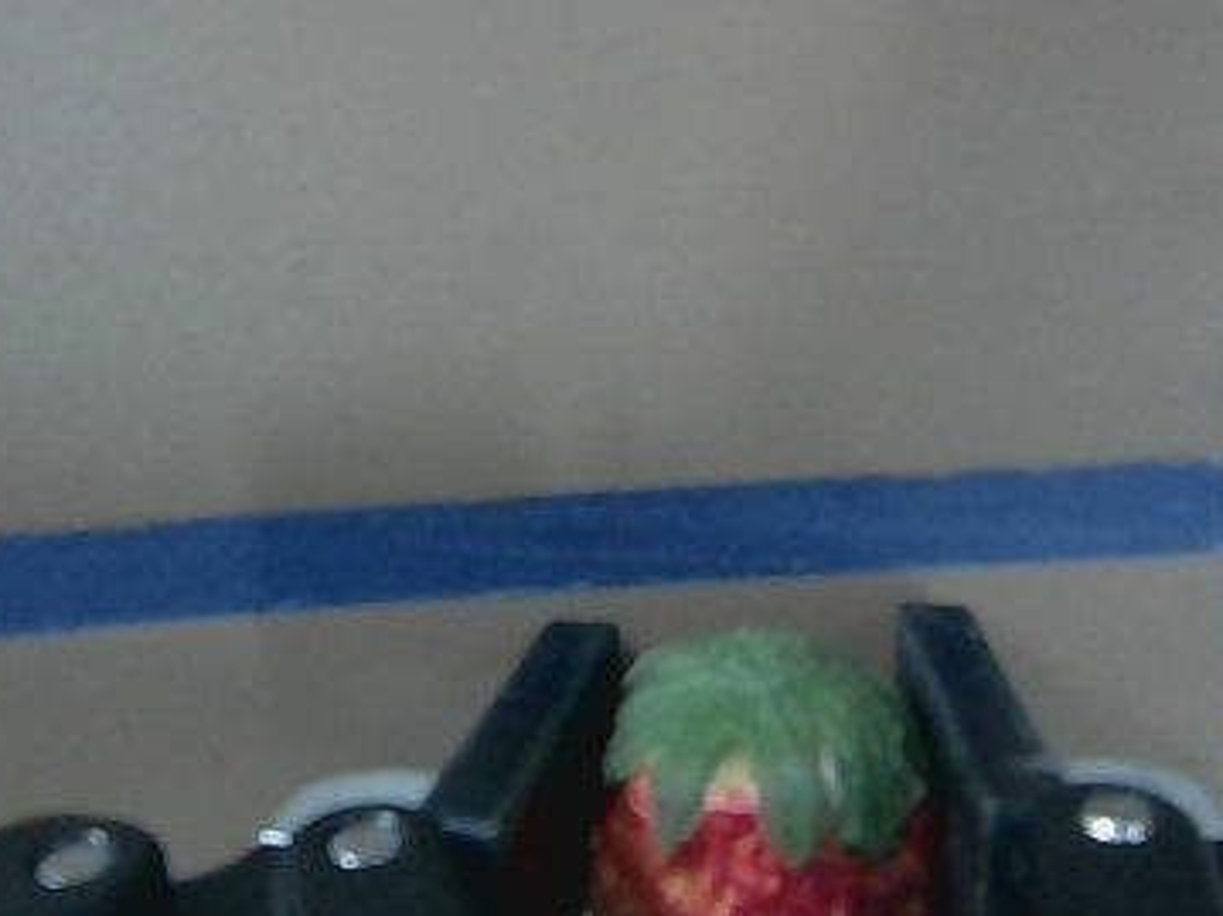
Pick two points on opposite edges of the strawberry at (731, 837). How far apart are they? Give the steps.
True span ≈ 2.8 cm
Edges: (594, 837), (931, 837)
Span in the image = 931 − 594 = 337 px
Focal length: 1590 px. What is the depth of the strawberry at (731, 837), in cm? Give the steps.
Depth = focal length × true span ÷ span in the image = 1590 × 2.8 ÷ 337 = 13.2 cm
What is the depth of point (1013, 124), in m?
0.142
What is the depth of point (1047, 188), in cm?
14.4
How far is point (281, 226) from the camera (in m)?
0.138
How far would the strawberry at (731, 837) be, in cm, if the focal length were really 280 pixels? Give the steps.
Depth = focal length × true span ÷ span in the image = 280 × 2.8 ÷ 337 = 2.3 cm
